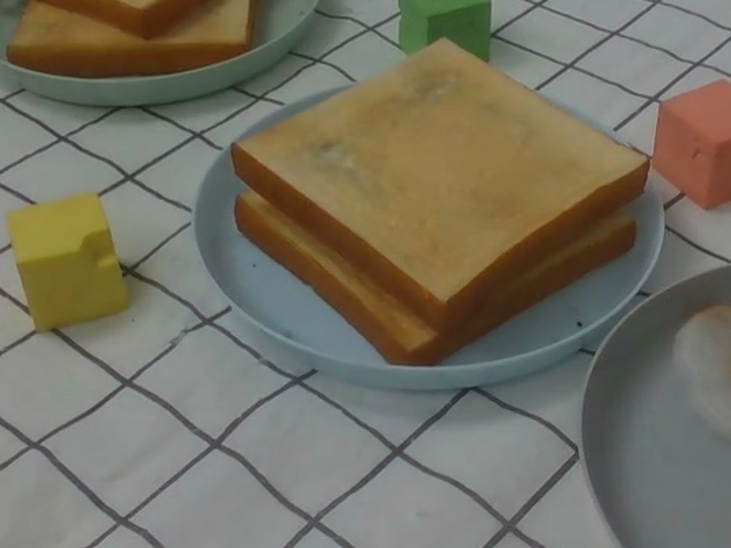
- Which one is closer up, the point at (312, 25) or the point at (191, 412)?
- the point at (191, 412)
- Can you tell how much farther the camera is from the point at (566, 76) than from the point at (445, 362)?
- 14.5 centimeters
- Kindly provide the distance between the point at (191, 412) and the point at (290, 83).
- 21.5 centimeters
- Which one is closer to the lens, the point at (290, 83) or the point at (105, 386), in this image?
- the point at (105, 386)
